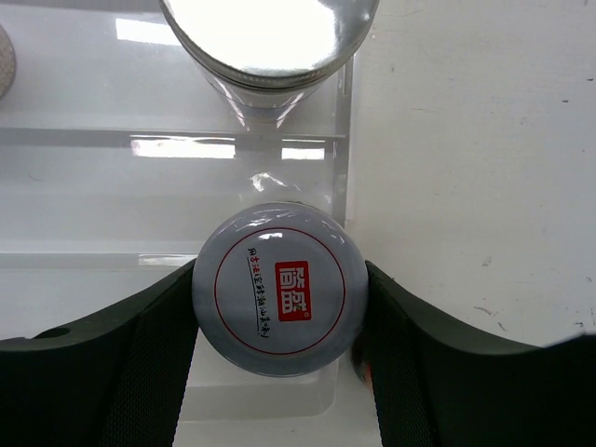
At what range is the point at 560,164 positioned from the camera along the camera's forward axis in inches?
10.33

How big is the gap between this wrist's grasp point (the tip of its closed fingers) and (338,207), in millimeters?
113

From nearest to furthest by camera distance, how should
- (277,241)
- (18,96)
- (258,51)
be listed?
1. (258,51)
2. (277,241)
3. (18,96)

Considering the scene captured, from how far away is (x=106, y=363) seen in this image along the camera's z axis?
7.5 cm

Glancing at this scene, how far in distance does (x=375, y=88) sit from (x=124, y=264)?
0.205 m

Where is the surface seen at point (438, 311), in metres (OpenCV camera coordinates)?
(0.035, 0.021, 0.092)

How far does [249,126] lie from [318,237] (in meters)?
0.143

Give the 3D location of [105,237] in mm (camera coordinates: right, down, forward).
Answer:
(-127, 6, 239)

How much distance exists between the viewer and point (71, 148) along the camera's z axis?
227 mm

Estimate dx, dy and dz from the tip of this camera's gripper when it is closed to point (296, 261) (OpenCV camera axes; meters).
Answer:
(0.006, -0.007, -0.035)

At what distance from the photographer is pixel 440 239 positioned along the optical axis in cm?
26.5

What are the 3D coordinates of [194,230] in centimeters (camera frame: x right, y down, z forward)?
(-7.0, 0.1, 24.4)

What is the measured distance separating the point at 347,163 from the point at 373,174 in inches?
0.80

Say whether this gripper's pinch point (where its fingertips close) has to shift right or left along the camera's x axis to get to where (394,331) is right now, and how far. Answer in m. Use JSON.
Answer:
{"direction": "right", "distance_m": 0.031}

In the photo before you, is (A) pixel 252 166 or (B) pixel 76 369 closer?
(B) pixel 76 369

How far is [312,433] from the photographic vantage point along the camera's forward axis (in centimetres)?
28.7

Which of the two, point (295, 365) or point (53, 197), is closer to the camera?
point (295, 365)

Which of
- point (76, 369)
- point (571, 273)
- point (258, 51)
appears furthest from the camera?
point (571, 273)

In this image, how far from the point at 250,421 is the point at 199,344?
0.077m

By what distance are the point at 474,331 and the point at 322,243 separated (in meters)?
0.050

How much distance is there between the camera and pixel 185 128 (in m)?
0.230

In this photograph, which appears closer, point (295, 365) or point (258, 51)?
point (258, 51)

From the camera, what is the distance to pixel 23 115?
0.220 m

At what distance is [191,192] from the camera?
0.239 m

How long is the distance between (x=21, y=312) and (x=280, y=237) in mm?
231

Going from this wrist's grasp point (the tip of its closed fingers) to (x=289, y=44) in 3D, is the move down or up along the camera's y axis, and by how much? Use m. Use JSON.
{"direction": "up", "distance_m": 0.061}

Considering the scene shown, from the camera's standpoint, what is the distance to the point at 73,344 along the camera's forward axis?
6.8 centimetres
